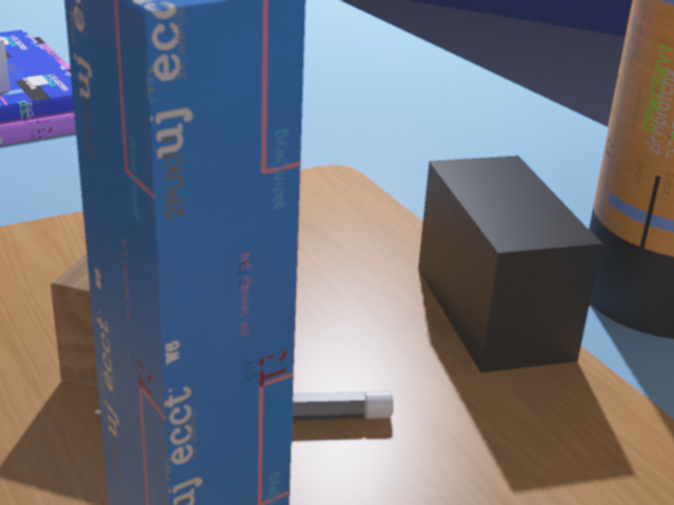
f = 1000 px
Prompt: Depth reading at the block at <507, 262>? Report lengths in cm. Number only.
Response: 38.0

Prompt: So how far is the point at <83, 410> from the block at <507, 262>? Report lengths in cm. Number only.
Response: 16.8

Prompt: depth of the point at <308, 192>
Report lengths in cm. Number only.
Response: 53.9

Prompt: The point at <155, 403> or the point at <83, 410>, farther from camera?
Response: point at <83, 410>

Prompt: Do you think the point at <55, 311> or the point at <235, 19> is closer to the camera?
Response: point at <235, 19>

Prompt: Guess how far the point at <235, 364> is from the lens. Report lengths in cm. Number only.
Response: 25.0

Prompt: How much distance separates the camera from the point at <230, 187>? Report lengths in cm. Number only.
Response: 22.5

